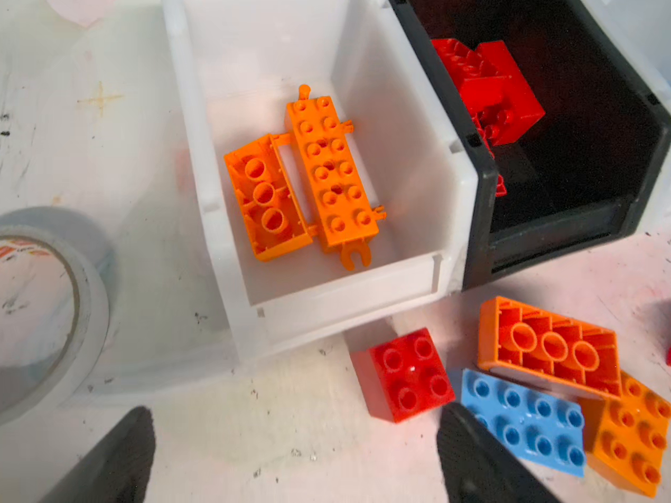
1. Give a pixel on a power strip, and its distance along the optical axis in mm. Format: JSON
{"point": null, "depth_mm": null}
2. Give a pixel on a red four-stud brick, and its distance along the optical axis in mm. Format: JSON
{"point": [406, 373], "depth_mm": 165}
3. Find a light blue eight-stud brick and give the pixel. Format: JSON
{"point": [524, 422]}
